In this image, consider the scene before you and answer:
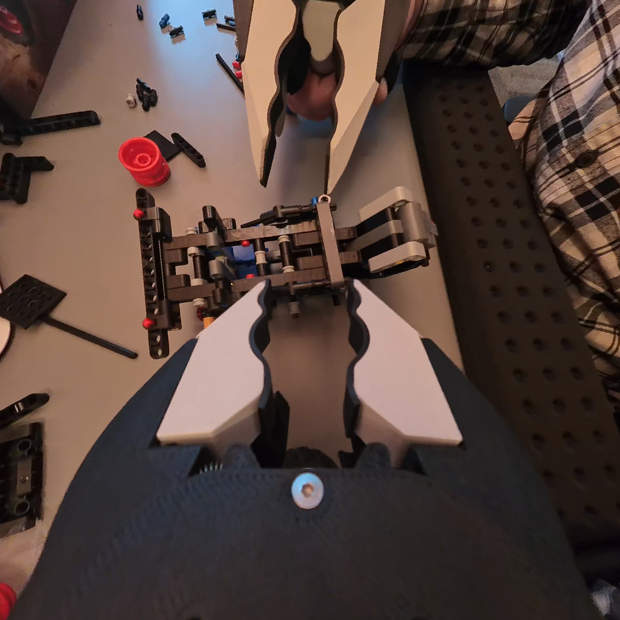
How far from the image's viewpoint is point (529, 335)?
19.9 centimetres

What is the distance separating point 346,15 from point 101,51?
28.0cm

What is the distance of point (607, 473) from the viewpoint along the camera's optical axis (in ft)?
0.569

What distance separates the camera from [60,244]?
0.201m

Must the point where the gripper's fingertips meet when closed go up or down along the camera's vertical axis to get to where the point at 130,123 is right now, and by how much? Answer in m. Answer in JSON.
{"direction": "up", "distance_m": 0.158}

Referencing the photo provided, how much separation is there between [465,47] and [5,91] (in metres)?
0.414

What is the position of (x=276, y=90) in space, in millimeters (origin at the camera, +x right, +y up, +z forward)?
(-19, 128, 151)

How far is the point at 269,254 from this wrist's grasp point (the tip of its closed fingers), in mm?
43

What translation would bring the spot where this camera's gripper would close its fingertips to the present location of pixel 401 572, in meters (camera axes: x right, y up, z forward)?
(0.014, -0.056, -0.112)

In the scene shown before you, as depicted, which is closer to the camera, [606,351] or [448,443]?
[448,443]

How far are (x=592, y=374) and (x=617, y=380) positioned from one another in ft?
0.401

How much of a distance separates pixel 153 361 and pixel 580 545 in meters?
0.297

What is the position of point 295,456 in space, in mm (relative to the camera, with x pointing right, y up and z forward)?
(-9, -93, 165)

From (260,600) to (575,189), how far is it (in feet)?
1.000

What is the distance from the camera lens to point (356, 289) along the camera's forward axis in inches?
4.78

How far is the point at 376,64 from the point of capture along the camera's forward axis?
0.147 m

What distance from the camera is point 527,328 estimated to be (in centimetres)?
20.0

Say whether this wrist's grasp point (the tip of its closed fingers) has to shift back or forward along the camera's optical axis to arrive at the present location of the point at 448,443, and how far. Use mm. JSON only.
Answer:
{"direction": "back", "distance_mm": 91}

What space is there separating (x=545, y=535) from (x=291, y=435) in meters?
0.151

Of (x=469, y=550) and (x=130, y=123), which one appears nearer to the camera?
(x=469, y=550)

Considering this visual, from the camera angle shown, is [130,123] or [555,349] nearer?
[555,349]

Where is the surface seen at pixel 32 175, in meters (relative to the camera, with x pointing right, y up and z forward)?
(-0.230, 0.112, 0.215)

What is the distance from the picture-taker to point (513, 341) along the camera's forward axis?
197mm

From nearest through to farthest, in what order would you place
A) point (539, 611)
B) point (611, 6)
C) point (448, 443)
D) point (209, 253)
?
point (539, 611) < point (448, 443) < point (209, 253) < point (611, 6)

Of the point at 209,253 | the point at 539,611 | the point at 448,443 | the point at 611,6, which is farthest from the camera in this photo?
the point at 611,6

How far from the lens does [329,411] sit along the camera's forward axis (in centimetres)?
18.7

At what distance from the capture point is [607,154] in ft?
0.618
